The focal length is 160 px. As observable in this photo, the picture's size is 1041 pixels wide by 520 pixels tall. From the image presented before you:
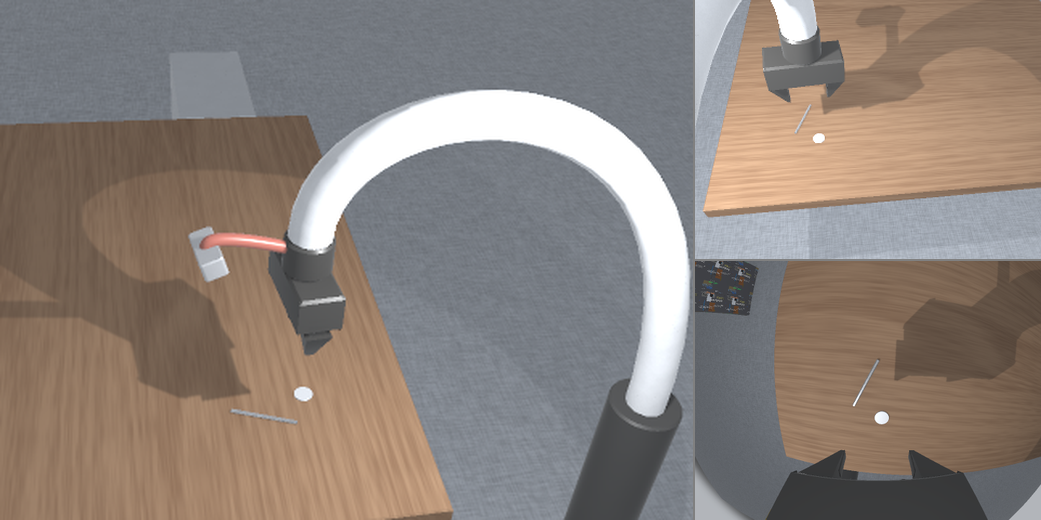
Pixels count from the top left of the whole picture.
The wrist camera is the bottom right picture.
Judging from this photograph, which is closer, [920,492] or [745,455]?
[920,492]

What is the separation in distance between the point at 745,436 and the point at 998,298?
223.6cm

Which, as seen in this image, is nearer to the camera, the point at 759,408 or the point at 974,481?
the point at 759,408

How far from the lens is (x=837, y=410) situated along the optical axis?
9.71 inches

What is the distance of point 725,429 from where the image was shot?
1454 millimetres

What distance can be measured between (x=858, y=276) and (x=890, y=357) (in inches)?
5.19

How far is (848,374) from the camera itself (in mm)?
228

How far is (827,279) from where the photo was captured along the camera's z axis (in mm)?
188

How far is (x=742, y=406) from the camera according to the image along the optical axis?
130.5 cm

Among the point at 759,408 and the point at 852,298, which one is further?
the point at 759,408

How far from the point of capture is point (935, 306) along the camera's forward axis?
189 mm

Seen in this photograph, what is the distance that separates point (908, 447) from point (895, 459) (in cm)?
3.5

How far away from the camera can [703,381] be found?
1.282 meters

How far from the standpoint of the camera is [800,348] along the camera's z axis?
222mm

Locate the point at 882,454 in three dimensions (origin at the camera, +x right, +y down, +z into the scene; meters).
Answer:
(0.024, 0.116, 0.266)

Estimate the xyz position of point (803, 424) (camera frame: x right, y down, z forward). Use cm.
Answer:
(-11.7, 6.1, 26.0)

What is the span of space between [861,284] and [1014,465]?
2.708m
